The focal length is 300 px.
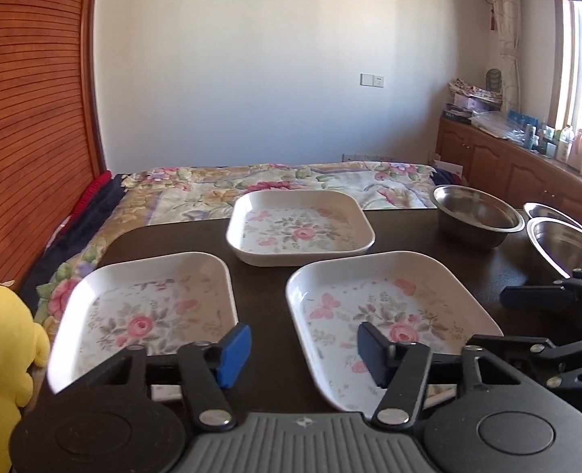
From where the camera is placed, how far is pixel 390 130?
2.03 metres

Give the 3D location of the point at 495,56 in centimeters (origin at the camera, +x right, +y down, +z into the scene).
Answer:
(153.8, -144.4, 161.4)

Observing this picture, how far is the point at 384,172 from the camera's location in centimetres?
133.4

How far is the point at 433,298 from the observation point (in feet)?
0.77

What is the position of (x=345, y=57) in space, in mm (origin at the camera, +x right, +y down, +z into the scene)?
(348, -1211, 1755)

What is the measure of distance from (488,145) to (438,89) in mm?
663

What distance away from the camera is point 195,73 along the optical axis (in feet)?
5.57

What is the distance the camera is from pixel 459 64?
1775 mm

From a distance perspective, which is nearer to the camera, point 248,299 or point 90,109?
point 248,299

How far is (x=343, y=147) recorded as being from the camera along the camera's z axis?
6.802ft

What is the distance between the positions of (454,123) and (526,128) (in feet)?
2.04

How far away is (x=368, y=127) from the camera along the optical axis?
6.619ft

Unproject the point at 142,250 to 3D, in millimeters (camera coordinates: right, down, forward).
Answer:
(-168, 13, 312)

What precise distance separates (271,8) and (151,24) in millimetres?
786

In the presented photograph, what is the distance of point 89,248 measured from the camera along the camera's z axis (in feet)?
2.23

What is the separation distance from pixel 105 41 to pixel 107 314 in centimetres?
217.8

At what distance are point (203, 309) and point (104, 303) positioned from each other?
0.10 m

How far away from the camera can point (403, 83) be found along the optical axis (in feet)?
6.11

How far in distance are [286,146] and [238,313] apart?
1.93 meters

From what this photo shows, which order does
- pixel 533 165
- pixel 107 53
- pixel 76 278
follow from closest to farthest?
pixel 76 278 → pixel 533 165 → pixel 107 53

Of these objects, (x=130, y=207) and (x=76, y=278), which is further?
(x=130, y=207)

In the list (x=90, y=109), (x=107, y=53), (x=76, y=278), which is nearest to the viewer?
(x=76, y=278)

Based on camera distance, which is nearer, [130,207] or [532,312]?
[532,312]
